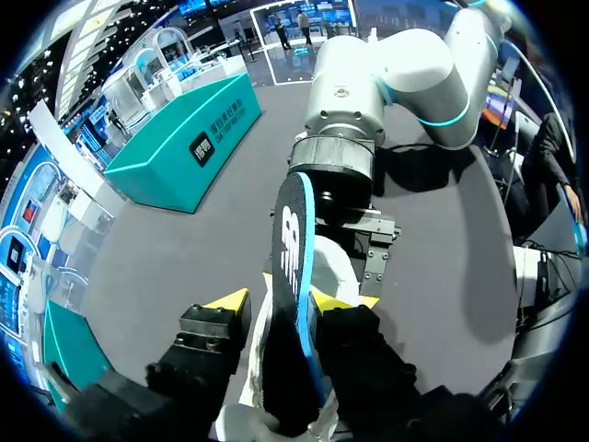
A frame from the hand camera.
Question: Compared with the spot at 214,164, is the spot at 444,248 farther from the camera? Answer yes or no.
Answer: No

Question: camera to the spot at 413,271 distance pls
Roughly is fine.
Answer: 8 inches

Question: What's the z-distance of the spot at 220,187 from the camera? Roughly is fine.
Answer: 15 inches

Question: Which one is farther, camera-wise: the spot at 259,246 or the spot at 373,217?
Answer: The spot at 259,246

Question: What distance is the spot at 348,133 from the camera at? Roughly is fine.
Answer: 7 inches

